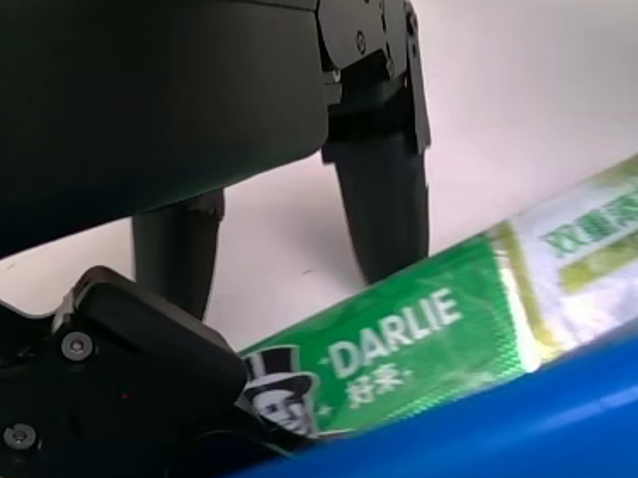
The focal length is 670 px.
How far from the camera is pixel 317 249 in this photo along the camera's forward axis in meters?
0.200

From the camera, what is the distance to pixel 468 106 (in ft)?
0.748

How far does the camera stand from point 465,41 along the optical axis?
0.249 meters

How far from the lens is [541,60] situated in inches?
9.27

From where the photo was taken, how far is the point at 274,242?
20.4cm

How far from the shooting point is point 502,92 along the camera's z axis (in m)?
0.229

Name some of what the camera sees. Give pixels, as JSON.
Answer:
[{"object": "toothpaste box", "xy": [410, 344]}]

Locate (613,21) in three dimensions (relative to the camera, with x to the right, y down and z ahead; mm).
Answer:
(100, -74, 242)

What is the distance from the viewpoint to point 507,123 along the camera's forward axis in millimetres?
220

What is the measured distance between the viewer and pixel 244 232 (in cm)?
20.9
